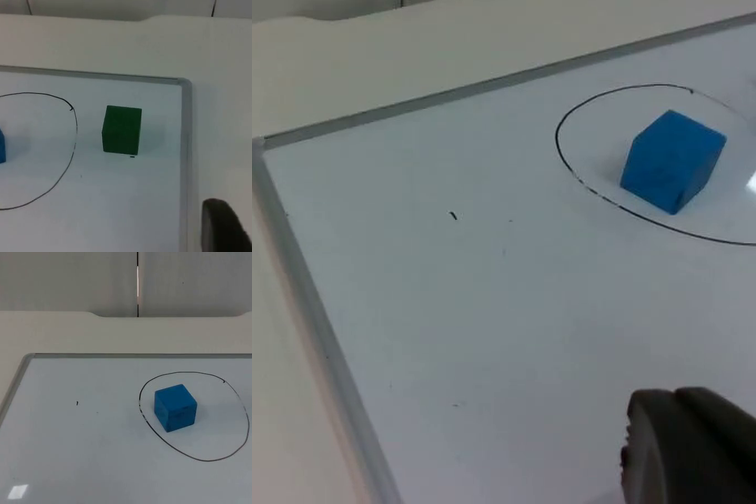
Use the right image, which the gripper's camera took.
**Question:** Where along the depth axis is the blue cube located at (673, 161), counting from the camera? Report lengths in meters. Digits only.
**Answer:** 0.503

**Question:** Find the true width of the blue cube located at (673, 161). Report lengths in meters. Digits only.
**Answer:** 0.067

